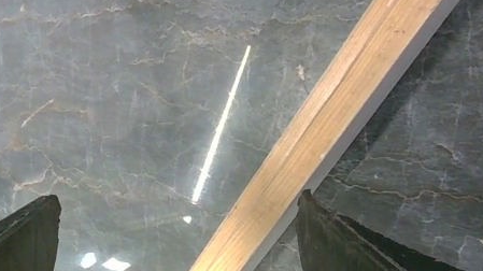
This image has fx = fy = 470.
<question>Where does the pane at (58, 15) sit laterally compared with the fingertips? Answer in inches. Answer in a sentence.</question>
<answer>For the fingers to line up with the pane at (58, 15), the hand should shift 2.5 in left.</answer>
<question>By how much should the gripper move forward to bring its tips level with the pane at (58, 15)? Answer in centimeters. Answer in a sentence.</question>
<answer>The forward distance from the fingertips along the tool axis to the pane at (58, 15) is 12.6 cm.</answer>
